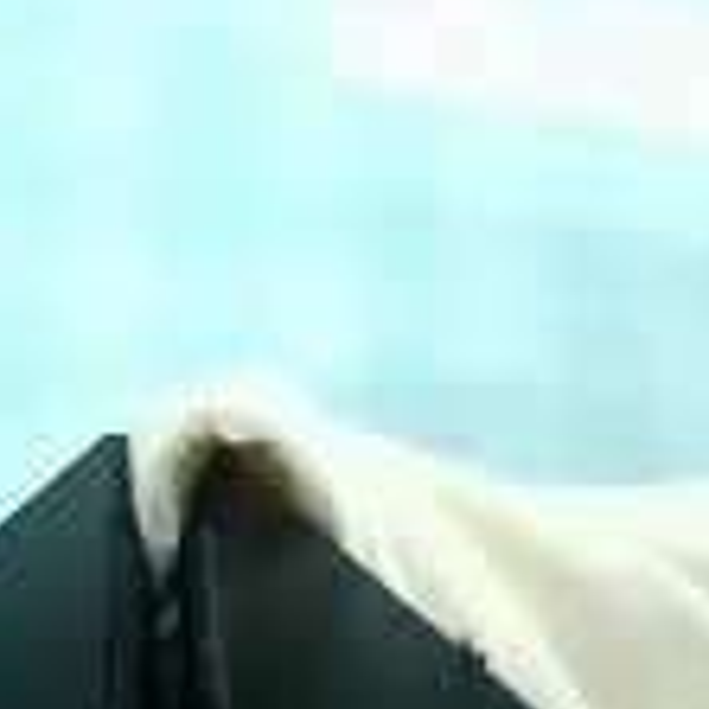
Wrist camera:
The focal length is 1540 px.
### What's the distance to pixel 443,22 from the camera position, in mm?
633 millimeters

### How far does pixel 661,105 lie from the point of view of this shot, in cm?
66.0 centimeters

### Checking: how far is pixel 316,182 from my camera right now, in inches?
22.6 inches

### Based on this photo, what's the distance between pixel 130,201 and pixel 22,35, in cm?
7.6 centimeters

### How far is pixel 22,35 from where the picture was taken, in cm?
54.8 centimeters

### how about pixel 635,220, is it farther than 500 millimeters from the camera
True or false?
true

